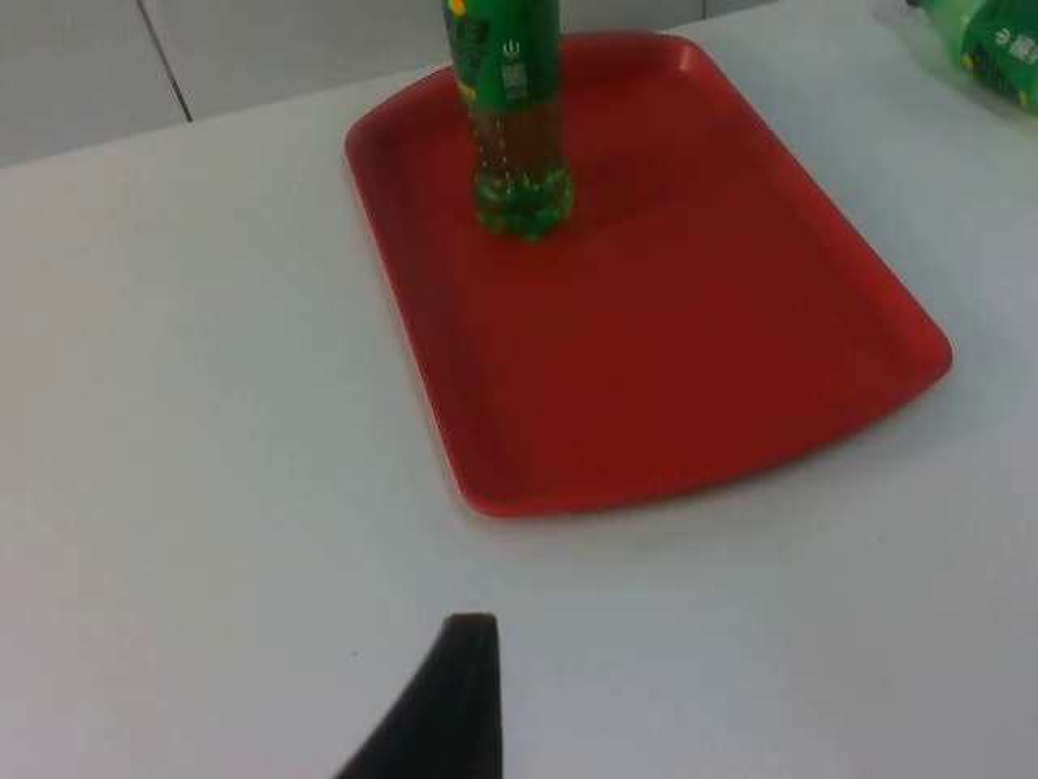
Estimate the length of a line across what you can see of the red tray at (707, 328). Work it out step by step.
Real size ≈ 25.6 cm
Edge pixels: (409, 335), (824, 194)
Apparent size = √((824 - 409)² + (335 - 194)²) = 438 px
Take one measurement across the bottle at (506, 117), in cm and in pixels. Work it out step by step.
Real size ≈ 4.9 cm
Edge pixels: (469, 121), (559, 113)
Apparent size = √((559 - 469)² + (121 - 113)²) = 90 px
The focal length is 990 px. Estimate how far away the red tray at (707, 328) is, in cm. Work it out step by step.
Distance from the camera = focal length · real size / apparent size = 990 · 25.6 / 438 = 57.9 cm
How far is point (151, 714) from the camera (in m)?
0.43
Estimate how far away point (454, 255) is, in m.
0.60
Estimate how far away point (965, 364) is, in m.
0.51
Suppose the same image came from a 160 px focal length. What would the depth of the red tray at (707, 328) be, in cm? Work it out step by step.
Distance from the camera = focal length · real size / apparent size = 160 · 25.6 / 438 = 9.4 cm
